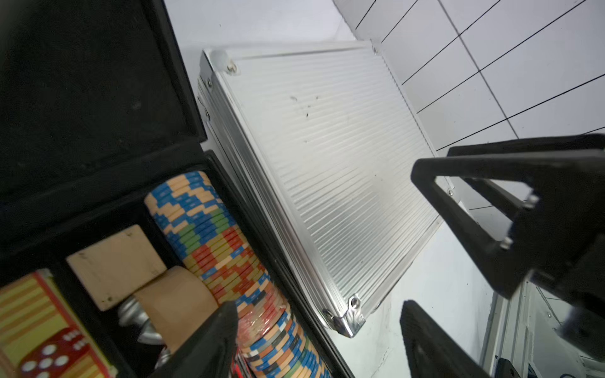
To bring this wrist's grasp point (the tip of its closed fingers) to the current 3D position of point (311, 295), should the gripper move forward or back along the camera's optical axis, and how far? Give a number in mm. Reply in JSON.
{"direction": "forward", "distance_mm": 53}

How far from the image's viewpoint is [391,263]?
6.78 inches

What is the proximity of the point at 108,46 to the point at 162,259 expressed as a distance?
0.366 ft

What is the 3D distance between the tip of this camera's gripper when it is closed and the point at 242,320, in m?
0.057

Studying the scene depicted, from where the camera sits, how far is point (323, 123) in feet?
0.559

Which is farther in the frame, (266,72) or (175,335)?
(266,72)

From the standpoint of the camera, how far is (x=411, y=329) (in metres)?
0.084

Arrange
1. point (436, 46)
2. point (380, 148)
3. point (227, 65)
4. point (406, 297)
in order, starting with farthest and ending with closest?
point (436, 46)
point (406, 297)
point (380, 148)
point (227, 65)

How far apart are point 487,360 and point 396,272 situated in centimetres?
27.0

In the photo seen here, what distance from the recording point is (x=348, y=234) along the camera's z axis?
0.517 ft

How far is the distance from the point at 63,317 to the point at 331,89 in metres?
0.212

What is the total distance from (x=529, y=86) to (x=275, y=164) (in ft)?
1.286

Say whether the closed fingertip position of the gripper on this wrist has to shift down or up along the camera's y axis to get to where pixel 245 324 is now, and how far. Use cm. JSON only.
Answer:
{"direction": "down", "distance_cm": 2.7}

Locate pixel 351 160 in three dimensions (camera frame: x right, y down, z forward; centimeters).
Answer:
(3.5, -2.2, 17.7)

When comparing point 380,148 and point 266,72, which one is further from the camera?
point 380,148

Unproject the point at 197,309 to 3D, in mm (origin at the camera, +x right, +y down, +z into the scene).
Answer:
(-63, 63, 117)

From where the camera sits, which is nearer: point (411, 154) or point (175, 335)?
point (175, 335)

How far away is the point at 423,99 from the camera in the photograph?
15.88 inches

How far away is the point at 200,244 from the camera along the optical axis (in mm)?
127

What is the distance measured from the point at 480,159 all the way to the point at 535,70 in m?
0.317

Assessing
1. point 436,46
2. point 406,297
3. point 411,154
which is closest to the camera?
point 411,154

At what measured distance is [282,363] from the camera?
0.130 m

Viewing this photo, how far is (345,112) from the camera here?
0.187 metres

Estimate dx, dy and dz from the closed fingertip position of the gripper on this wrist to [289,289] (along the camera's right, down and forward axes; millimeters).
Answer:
(-15, 16, 55)

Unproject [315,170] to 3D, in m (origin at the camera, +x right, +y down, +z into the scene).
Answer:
(0.004, -0.013, 0.156)

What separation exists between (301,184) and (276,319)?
0.272ft

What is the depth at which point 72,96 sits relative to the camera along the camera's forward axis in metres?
0.102
